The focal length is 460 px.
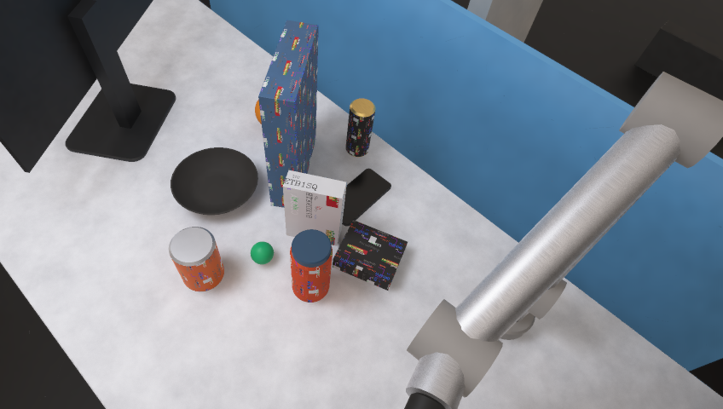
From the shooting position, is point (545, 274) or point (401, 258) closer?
point (545, 274)

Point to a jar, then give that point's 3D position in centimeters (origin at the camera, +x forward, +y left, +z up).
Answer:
[310,265], at (71.6, 7.9, -9.4)

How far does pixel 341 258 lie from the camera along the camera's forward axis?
85.3 centimetres

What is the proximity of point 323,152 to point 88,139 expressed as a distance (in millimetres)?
500

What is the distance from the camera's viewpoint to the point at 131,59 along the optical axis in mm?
1150

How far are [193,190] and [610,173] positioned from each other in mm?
756

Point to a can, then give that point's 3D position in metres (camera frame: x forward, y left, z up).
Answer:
[360,127], at (0.959, 0.003, 0.160)

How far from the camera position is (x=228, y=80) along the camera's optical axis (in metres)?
1.141

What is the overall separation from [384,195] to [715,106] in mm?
609

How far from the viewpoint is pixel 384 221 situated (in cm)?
95.2

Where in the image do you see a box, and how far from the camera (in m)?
(369, 255), 0.863 m

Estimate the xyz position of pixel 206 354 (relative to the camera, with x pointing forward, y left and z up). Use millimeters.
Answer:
(768, 257, -250)

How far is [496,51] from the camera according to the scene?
3.326 feet

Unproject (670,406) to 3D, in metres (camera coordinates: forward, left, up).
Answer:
(0.794, -0.531, -0.348)

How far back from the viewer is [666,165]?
0.493m

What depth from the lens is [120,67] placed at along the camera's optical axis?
931mm

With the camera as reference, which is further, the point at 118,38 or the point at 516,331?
the point at 118,38

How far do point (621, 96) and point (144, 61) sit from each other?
230.7 cm

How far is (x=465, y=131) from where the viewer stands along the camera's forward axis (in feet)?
3.997

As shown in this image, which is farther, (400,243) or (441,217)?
(441,217)
